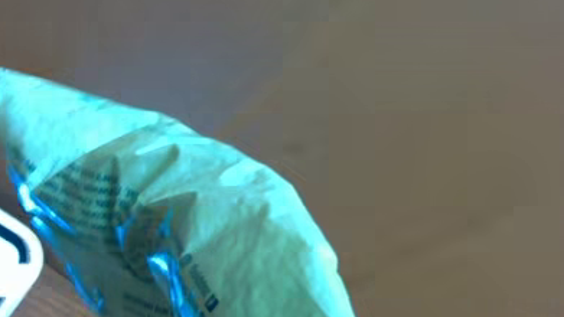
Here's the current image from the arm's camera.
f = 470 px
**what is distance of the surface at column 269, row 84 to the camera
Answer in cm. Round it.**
The camera is 26 centimeters from the surface at column 269, row 84.

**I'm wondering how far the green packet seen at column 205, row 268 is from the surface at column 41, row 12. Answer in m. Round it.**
0.25 meters

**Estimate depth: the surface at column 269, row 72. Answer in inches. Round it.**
That's 10 inches.

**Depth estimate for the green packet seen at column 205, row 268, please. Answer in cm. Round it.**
The camera is 7 centimeters from the green packet seen at column 205, row 268.

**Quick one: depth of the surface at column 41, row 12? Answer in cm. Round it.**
Close to 27 centimeters.

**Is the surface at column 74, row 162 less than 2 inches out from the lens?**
no

